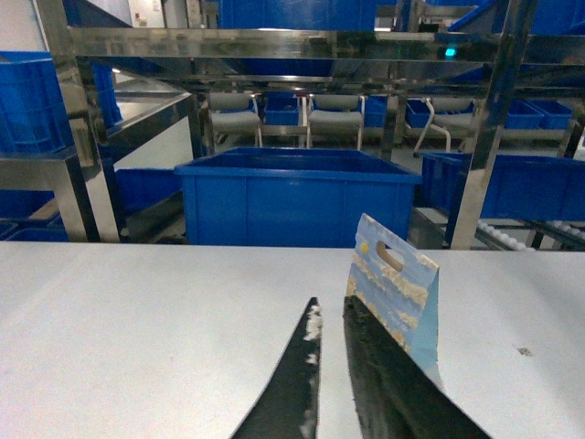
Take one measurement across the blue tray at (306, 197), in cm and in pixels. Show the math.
Real size ≈ 44.6 cm
Edge pixels: (184, 195), (412, 200)
Size in the image = sqrt((412 - 184)^2 + (200 - 195)^2) = 228 px
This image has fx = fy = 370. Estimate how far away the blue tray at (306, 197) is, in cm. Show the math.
Distance from the camera = focal length * real size / size in the image = 370 * 44.6 / 228 = 72.4 cm
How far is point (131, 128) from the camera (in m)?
0.852
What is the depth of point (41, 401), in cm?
38.4
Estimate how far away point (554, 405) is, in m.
0.390
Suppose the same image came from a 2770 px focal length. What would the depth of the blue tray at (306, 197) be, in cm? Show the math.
Distance from the camera = focal length * real size / size in the image = 2770 * 44.6 / 228 = 541.9 cm
